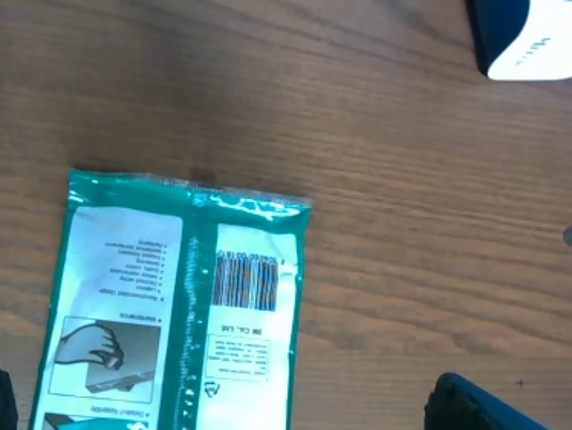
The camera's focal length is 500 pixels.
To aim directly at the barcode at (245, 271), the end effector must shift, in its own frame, down.
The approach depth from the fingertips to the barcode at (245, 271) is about 16.7 cm.
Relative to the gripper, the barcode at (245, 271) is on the right.
